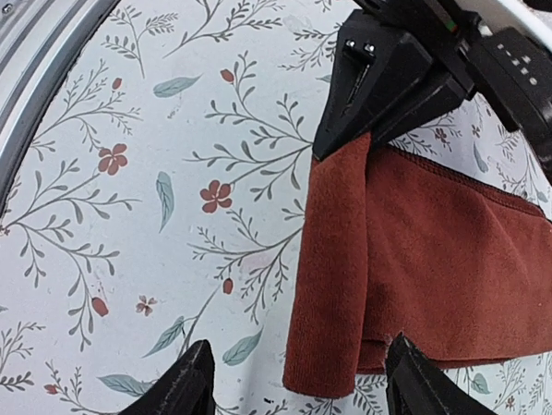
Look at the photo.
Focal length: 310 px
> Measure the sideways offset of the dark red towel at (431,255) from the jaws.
Right by 85 millimeters
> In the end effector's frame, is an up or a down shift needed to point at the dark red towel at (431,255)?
Down
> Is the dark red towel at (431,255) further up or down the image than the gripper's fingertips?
Up
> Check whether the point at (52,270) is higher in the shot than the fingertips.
Yes
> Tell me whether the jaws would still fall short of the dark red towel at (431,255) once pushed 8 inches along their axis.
No
